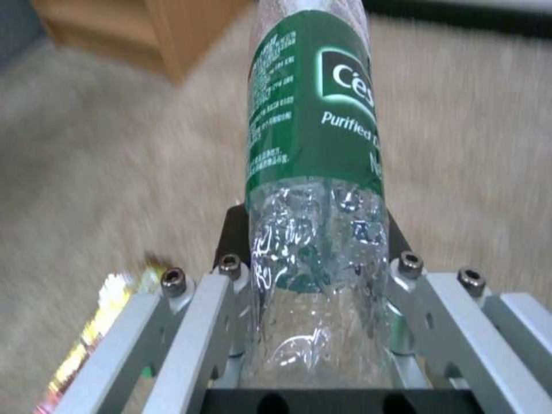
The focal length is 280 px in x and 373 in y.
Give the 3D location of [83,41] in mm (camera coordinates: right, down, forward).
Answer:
(-459, -297, 660)

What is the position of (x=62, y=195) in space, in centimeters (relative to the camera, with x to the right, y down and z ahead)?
(-34.8, -1.5, 45.4)

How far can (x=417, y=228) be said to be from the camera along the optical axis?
1.198ft

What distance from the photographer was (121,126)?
534 millimetres

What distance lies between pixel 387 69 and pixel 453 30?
17.6 cm

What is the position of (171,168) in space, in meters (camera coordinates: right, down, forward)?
(-0.175, -0.049, 0.463)

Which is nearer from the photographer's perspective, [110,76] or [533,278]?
[533,278]

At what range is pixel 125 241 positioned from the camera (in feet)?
1.304

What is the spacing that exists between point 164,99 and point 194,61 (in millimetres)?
105

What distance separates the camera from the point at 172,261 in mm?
374

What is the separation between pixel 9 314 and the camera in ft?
1.171

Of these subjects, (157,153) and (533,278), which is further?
(157,153)

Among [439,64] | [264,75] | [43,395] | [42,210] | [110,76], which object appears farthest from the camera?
[110,76]

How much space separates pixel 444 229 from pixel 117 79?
2.195 ft

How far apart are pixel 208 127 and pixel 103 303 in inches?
10.64

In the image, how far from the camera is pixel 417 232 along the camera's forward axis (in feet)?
1.189

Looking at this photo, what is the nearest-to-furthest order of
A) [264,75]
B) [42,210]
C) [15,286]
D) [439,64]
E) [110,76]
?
[264,75]
[15,286]
[42,210]
[439,64]
[110,76]

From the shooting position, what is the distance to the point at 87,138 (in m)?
0.524

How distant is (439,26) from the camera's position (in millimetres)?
594

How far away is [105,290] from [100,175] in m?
0.181

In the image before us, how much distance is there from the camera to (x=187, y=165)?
1.524ft

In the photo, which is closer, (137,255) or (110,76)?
(137,255)

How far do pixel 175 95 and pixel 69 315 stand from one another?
14.05 inches
